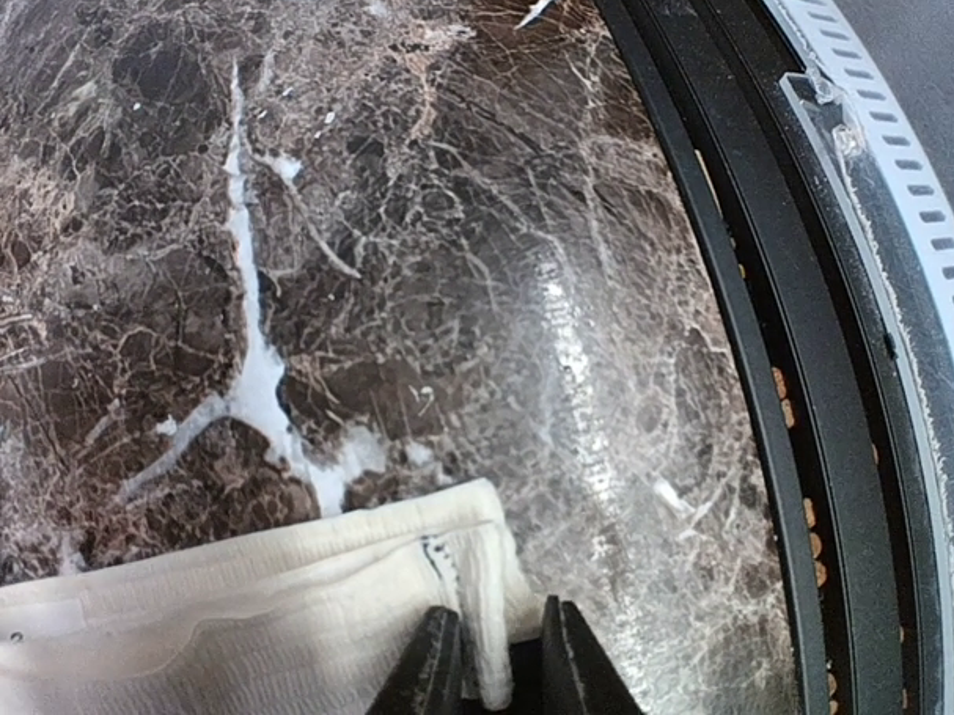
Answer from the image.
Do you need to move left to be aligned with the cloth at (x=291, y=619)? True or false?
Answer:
True.
